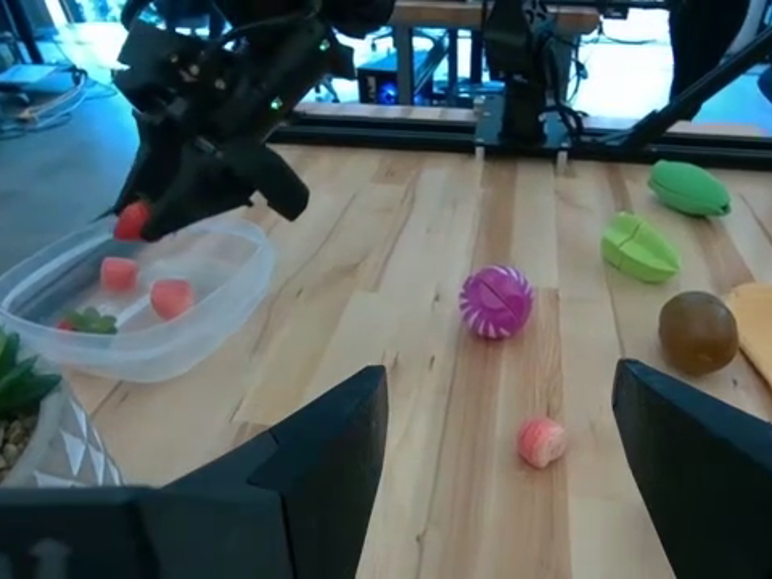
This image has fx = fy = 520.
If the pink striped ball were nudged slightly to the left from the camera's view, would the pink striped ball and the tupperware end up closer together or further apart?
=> closer together
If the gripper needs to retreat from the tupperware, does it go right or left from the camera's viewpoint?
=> right
